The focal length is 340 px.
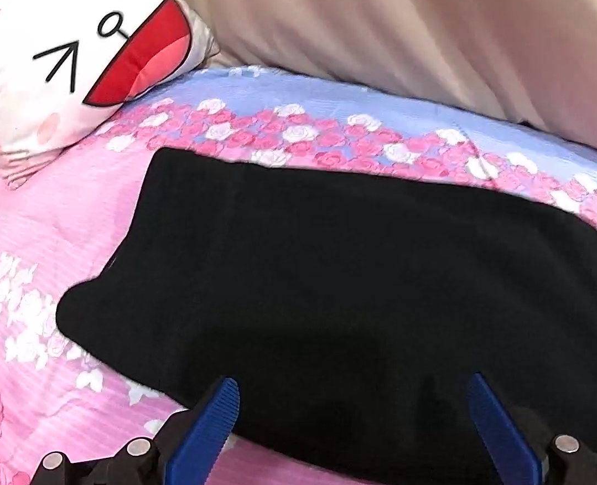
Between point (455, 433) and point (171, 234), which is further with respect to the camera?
point (171, 234)

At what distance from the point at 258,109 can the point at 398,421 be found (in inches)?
15.16

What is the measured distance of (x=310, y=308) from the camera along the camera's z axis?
182 millimetres

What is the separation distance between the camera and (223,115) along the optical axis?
0.405m

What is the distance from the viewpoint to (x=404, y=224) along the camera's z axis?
217 mm

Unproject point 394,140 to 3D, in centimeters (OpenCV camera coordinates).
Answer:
(10.4, -11.7, 35.9)

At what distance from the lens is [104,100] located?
1.285ft

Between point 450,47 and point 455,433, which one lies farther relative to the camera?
point 450,47

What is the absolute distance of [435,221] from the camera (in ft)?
0.715

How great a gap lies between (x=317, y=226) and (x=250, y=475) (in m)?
0.150

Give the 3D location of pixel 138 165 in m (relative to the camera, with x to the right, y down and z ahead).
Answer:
(-0.175, -0.086, 0.335)

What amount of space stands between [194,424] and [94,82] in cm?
45.9

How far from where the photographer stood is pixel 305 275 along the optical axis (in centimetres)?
19.4

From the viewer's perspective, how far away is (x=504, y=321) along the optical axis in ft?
0.570

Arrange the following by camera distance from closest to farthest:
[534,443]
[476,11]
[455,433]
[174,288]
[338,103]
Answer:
[534,443], [455,433], [174,288], [476,11], [338,103]

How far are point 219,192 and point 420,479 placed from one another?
0.698 ft

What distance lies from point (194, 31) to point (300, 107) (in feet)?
0.763

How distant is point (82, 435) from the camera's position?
149mm

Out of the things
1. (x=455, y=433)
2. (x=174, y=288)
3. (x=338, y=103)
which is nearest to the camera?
(x=455, y=433)

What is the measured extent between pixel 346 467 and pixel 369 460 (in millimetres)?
12

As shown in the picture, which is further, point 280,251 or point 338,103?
point 338,103

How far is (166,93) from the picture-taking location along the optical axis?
47.2 centimetres

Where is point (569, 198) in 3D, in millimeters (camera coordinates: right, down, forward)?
(308, -62, 300)
